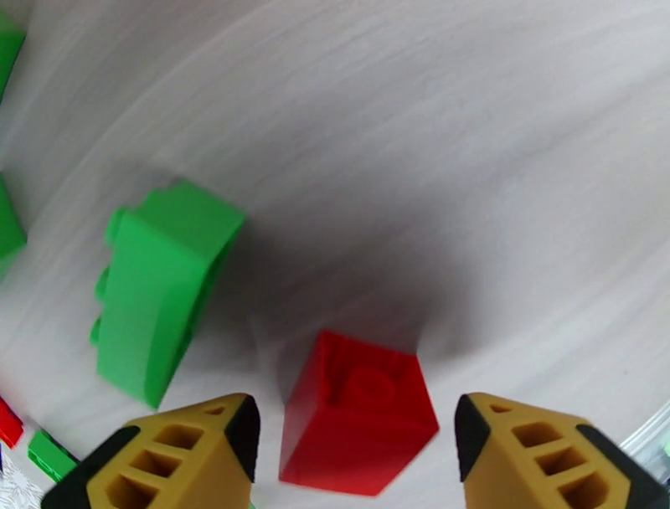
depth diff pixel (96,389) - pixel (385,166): 0.021 m
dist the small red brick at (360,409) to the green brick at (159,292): 0.047 m
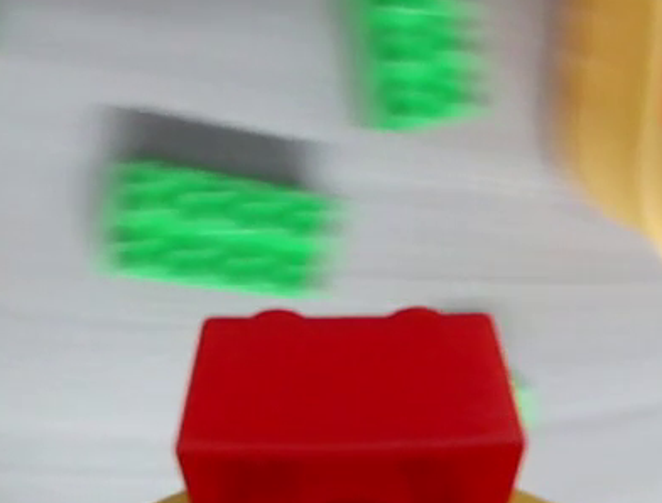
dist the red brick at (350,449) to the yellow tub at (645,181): 0.166 m
